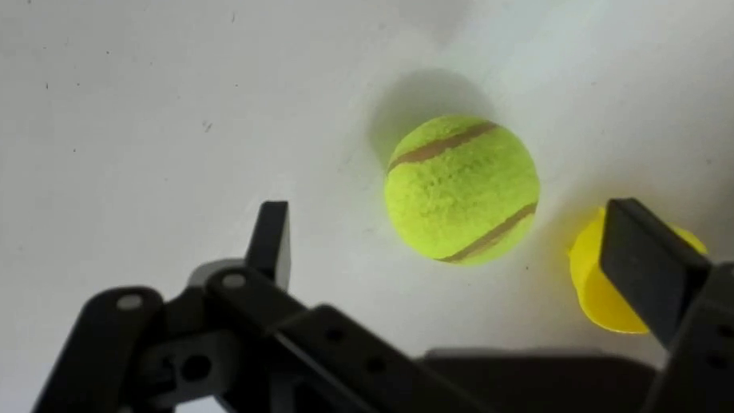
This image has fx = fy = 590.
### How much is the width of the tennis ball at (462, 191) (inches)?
about 2.4 inches

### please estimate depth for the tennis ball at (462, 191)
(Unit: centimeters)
about 22.8 centimeters

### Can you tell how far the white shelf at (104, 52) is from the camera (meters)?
about 0.250 meters

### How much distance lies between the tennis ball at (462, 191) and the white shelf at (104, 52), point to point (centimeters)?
about 16.0 centimeters

